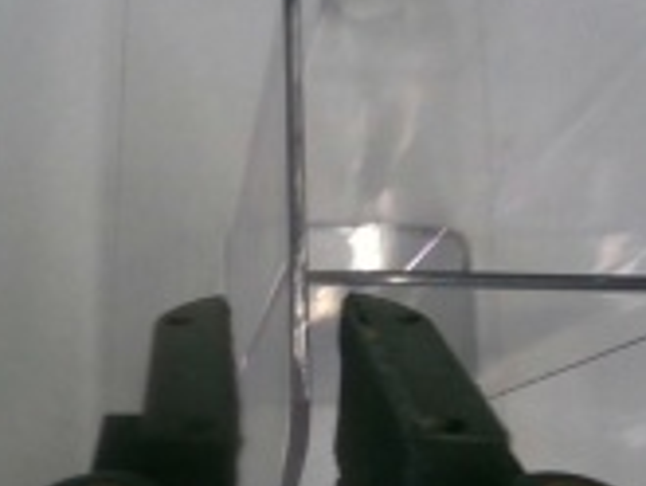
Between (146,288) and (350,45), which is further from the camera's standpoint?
(350,45)

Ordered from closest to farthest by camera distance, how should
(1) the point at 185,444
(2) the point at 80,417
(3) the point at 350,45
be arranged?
(1) the point at 185,444 < (2) the point at 80,417 < (3) the point at 350,45

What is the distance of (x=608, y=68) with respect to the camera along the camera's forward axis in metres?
0.236

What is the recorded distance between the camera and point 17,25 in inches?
8.27

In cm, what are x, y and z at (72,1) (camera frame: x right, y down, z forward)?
(-6.4, -6.1, 21.5)

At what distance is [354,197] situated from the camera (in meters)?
0.212

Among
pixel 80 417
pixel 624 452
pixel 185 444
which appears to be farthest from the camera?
pixel 624 452

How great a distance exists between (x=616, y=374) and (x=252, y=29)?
0.402 ft

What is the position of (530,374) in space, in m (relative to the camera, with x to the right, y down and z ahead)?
(0.047, 0.030, 0.200)

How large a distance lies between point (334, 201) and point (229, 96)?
0.123 feet

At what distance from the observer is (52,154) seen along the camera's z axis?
0.660ft

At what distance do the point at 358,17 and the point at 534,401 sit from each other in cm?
10.6

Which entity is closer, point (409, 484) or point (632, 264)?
point (409, 484)

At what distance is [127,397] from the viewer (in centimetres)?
18.6

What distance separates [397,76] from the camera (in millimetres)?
224

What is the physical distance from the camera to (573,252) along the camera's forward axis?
21.8 centimetres

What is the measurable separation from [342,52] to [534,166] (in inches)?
2.20

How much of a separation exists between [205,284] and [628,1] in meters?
0.138

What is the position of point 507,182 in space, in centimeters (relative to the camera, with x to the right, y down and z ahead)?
(4.5, -1.4, 22.1)

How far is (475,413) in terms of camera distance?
82 mm

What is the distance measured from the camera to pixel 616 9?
0.243 m

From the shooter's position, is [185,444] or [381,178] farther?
[381,178]

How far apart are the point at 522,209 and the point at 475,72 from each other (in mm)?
38
